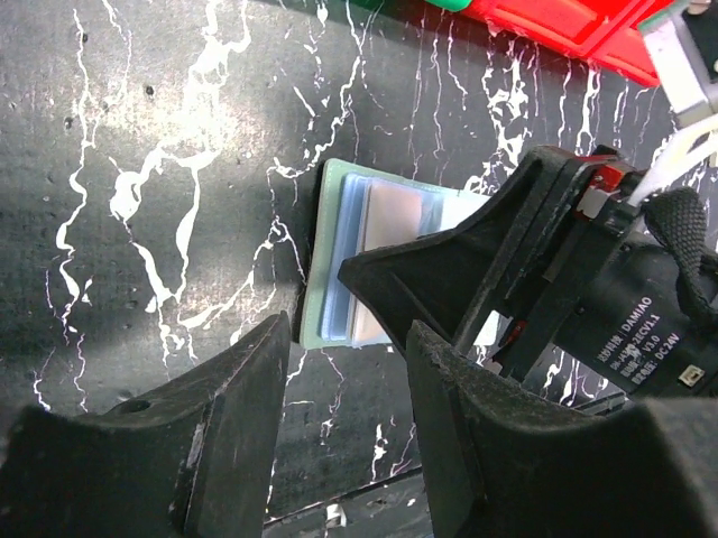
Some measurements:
Question: How far does the surface at (416, 54) lie from the point of view of this shot (mm)? Just the number.
Answer: 257

Question: Work out how far the surface at (247, 138) is from the camera's viewpoint. Measure in mm. Just the number.
Answer: 209

Question: Is the camera more than 400 millimetres away from the surface at (413, 118)? (yes/no)
Answer: No.

Question: Need the camera-distance difference: the surface at (440, 309) minus the surface at (649, 213). Measure in mm. Just the number.
Answer: 44

Question: Depth of the surface at (384, 67) from the viewer (mm)? Just the number.
Answer: 246

Question: What's the range from the camera to the surface at (266, 374) (mm)? Just the number.
Answer: 114

Question: How far are the surface at (413, 118) and the surface at (416, 54) from each other (mm)? Just the number.
Answer: 36

